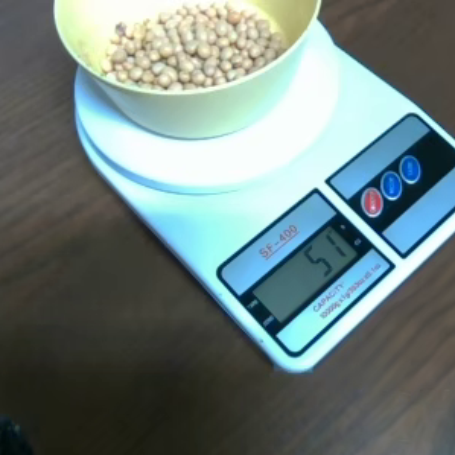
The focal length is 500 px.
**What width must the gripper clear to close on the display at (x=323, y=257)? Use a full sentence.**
A grasp on the display at (x=323, y=257) requires a jaw opening of about 2.0 centimeters.

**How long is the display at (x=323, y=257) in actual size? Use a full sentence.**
At its longest, the display at (x=323, y=257) measures roughly 5.0 centimeters.

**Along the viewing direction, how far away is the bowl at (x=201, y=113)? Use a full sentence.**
The depth of the bowl at (x=201, y=113) is 21.3 centimeters.

